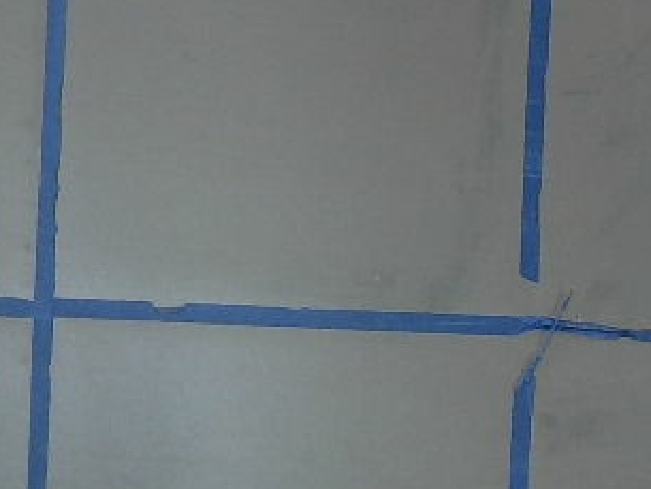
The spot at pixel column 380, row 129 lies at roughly 50 centimeters from the camera.
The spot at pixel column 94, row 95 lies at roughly 51 centimeters from the camera.
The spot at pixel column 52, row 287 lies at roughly 52 centimeters from the camera.
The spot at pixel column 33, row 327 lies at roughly 52 centimeters from the camera.
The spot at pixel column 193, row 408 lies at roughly 52 centimeters from the camera.
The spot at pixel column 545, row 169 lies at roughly 49 centimeters from the camera.
